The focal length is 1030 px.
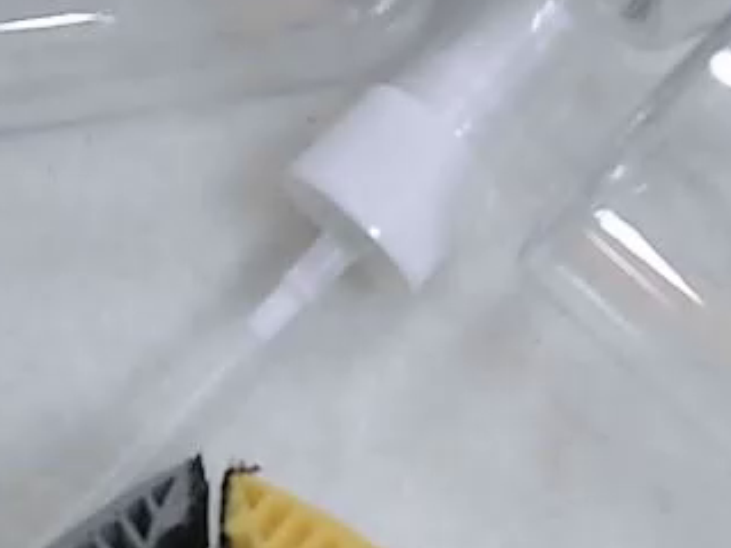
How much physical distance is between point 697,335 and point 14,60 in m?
0.099

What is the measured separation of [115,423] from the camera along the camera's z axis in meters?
0.136

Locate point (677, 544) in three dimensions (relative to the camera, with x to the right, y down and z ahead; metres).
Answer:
(0.038, 0.033, 0.127)

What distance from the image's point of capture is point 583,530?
0.129 meters

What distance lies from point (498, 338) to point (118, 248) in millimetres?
52

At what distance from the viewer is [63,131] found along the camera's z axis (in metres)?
0.143

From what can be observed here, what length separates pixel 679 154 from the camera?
5.29 inches

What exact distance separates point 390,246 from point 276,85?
34 mm

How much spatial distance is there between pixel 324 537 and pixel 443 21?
6.9 centimetres

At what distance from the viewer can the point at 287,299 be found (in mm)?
135

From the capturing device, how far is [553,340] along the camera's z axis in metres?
0.133

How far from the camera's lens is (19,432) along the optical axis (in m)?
0.136

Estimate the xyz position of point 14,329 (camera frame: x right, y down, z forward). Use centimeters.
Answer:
(-4.8, 0.7, 13.9)

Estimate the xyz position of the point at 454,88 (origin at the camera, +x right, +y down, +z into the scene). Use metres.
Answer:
(0.011, -0.023, 0.131)

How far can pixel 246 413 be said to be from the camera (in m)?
0.134

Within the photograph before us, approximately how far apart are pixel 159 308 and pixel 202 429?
0.017 m

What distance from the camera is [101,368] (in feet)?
0.449
